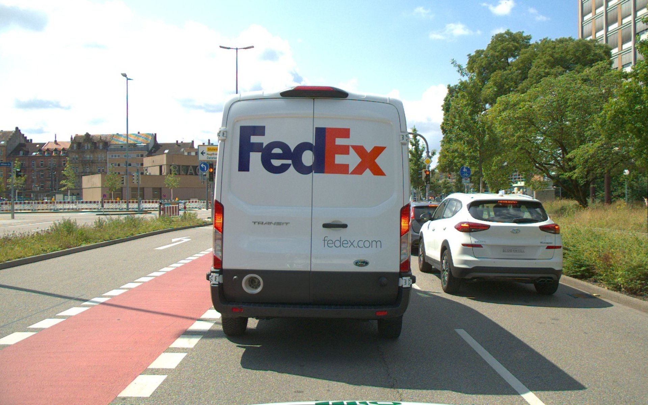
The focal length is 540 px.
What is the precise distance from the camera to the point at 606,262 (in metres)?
9.47

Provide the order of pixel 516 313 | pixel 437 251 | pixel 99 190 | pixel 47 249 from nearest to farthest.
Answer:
pixel 516 313, pixel 437 251, pixel 47 249, pixel 99 190

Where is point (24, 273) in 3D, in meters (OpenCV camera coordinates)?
(-5.90, 1.38, 10.54)

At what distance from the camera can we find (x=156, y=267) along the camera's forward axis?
38.7 feet

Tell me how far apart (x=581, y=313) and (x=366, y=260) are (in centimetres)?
419

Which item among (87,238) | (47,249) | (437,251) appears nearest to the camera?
(437,251)

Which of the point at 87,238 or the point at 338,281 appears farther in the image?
the point at 87,238

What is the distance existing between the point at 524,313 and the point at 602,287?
8.60 ft

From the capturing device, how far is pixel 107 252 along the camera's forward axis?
14.4 m

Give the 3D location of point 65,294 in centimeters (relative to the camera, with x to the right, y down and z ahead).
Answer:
(-403, 139, 833)

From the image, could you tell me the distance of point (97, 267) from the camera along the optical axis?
11580 millimetres

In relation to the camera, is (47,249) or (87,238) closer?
(47,249)

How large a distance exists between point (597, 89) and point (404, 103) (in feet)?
94.3

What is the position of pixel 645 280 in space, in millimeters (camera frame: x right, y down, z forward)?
(5123, 1258, 8816)

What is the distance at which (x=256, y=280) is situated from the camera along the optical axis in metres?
5.17

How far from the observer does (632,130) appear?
17640 millimetres

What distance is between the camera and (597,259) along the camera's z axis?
9.38 meters

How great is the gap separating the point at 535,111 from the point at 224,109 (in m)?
31.3

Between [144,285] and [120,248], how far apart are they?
6768 mm

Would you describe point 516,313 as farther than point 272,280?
Yes

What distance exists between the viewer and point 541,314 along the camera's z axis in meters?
7.55

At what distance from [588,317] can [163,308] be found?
581cm

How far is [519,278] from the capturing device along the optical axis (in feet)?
28.8
